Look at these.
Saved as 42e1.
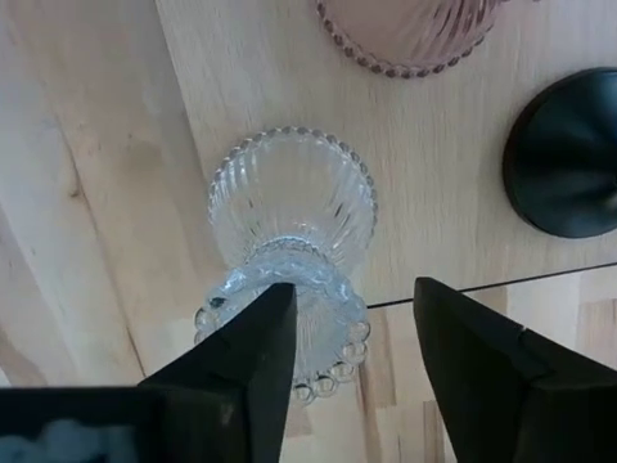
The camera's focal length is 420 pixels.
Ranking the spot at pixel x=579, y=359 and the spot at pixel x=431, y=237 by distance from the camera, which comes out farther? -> the spot at pixel x=431, y=237
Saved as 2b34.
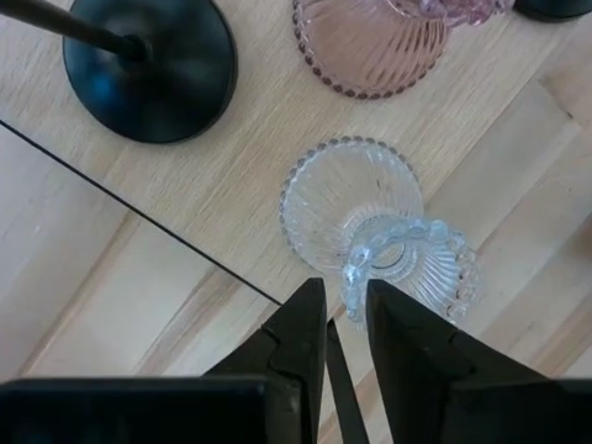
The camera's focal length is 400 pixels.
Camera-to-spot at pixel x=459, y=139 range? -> 21.2 centimeters
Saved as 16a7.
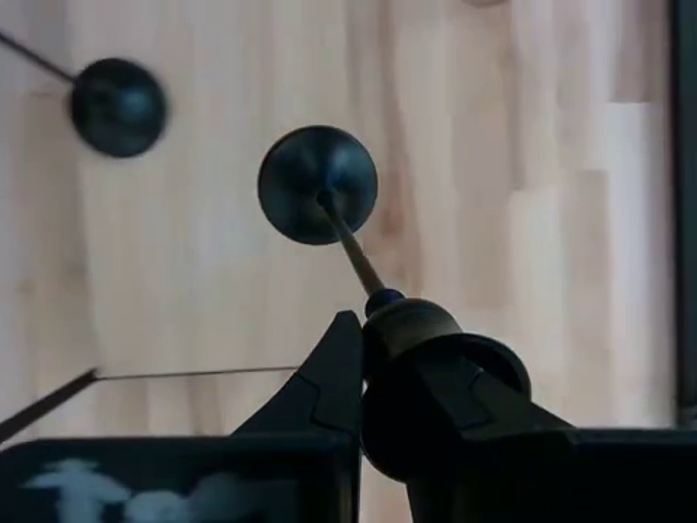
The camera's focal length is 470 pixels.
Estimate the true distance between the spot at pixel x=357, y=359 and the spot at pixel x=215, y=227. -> 28.4 centimeters
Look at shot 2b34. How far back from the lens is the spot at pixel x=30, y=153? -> 23.7 centimeters
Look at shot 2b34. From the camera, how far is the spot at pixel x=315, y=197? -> 21.8 centimeters
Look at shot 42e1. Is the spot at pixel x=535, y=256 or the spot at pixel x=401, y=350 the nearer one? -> the spot at pixel x=535, y=256
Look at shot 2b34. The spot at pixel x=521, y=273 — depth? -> 28.0 centimeters
